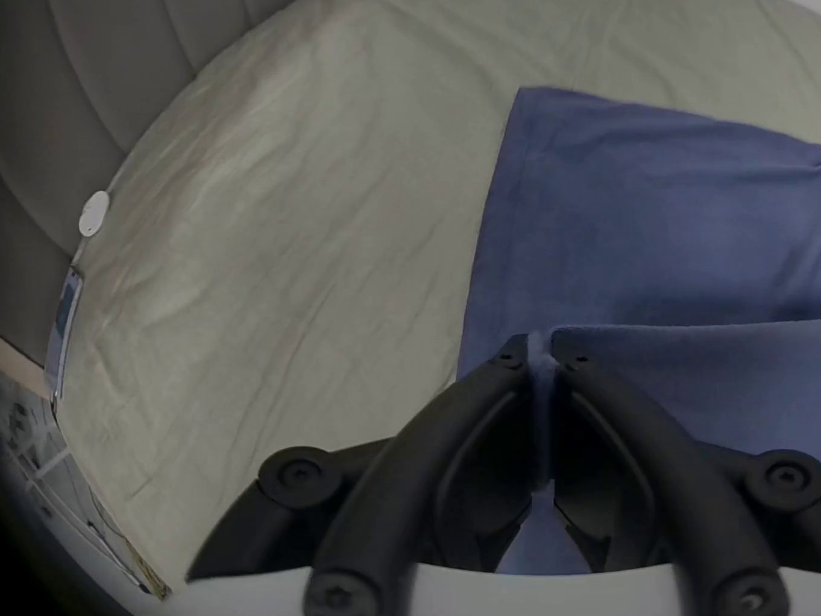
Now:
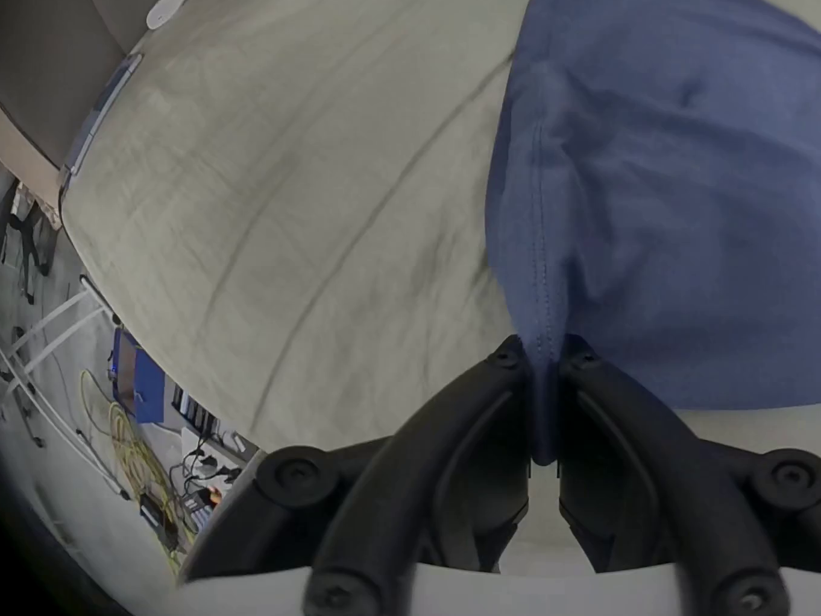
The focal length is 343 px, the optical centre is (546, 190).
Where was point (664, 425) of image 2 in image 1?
on the gripper
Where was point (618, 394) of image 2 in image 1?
on the gripper
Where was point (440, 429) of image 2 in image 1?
on the gripper
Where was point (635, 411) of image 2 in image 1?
on the gripper
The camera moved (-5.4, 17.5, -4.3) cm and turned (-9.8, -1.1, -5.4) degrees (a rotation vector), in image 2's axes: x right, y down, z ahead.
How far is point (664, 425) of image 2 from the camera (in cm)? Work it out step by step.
In image 1: it moves with the camera, so can't triangulate
Estimated depth ≈ 5.9 cm
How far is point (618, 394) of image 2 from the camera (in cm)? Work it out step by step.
In image 1: it moves with the camera, so can't triangulate
Estimated depth ≈ 7.1 cm
